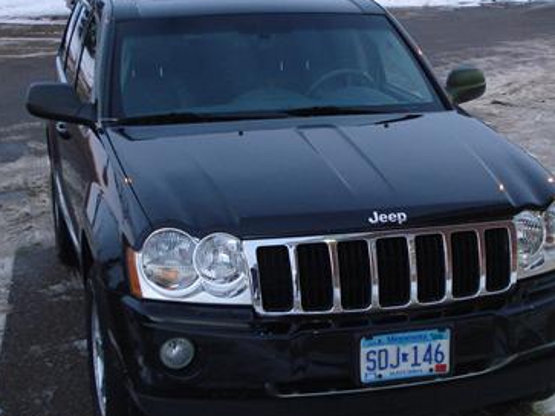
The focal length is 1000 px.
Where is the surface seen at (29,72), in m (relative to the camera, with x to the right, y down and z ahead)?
(-3.80, -2.08, 15.57)

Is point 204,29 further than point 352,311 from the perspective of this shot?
Yes

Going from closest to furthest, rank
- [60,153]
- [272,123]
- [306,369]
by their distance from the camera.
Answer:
[306,369], [272,123], [60,153]

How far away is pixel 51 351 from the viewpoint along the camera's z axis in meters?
5.29

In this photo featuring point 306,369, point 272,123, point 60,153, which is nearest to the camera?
point 306,369

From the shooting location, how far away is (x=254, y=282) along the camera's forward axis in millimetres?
3413

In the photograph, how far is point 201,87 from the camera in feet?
15.8

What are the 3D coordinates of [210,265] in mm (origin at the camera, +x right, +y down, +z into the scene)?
(-232, 199, 3483)

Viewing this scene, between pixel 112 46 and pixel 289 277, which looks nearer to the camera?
pixel 289 277

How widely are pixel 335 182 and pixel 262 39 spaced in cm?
155

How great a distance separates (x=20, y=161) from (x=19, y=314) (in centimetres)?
424

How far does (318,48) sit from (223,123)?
0.83 metres

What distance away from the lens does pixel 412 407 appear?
3.51 m

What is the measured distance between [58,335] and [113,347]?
1896 millimetres

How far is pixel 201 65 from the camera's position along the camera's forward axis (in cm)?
490

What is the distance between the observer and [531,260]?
3.72 metres

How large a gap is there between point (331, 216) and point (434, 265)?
40 centimetres

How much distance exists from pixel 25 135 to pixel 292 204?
8.07 metres

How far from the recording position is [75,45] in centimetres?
622

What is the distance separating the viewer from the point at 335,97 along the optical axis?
192 inches

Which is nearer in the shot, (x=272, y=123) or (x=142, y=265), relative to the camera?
(x=142, y=265)

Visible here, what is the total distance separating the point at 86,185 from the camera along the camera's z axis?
4.62 meters

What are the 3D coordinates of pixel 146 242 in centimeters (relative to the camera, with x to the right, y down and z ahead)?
(-46, 12, 353)
